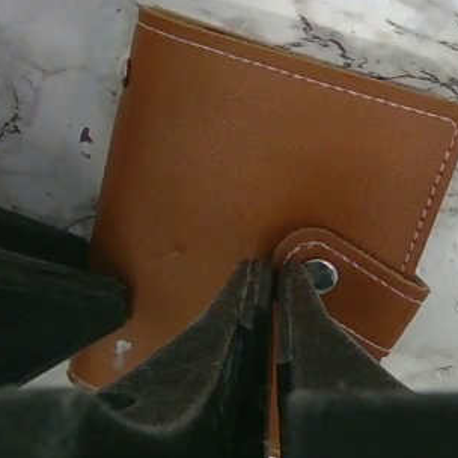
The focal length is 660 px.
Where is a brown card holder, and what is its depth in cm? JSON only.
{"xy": [283, 158], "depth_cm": 15.4}
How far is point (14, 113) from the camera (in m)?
0.169
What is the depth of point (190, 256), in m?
0.163
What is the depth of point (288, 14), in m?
0.154
